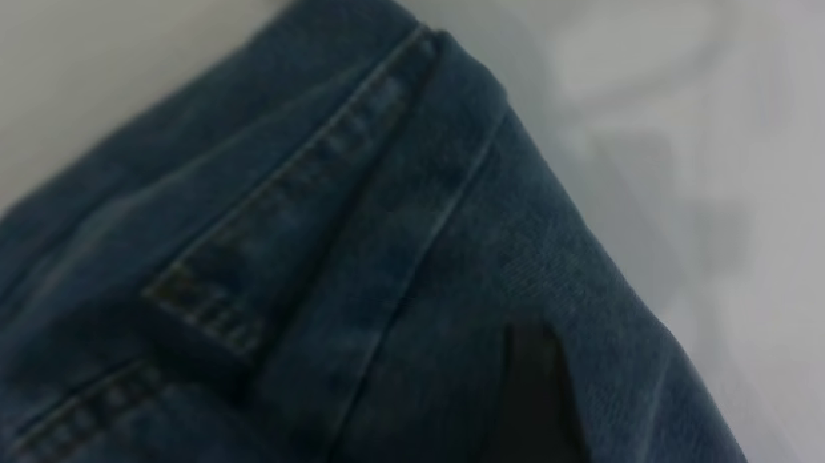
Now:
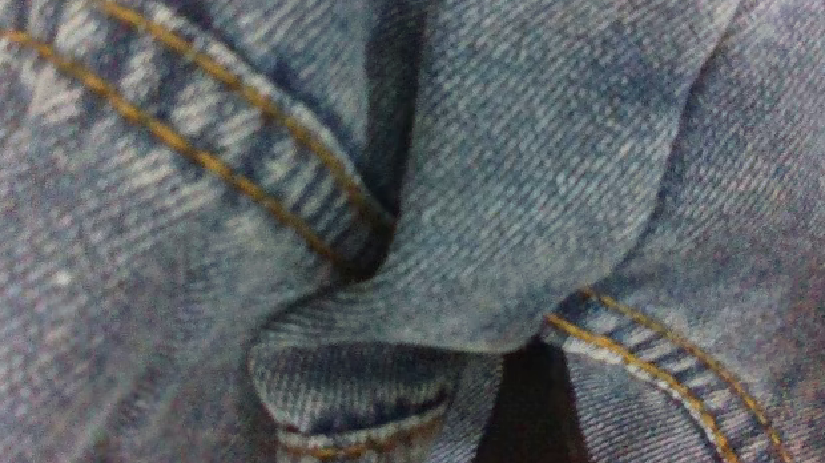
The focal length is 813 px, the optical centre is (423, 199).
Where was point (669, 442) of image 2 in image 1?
out of view
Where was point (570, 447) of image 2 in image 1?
on the gripper
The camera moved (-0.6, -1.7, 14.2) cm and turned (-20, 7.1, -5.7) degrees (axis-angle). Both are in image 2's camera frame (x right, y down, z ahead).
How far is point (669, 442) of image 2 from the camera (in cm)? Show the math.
Match in image 1: out of view, so can't triangulate
Estimated depth: about 11.7 cm
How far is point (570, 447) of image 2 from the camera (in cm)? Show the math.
Match in image 1: it moves with the camera, so can't triangulate
Estimated depth: about 9.0 cm
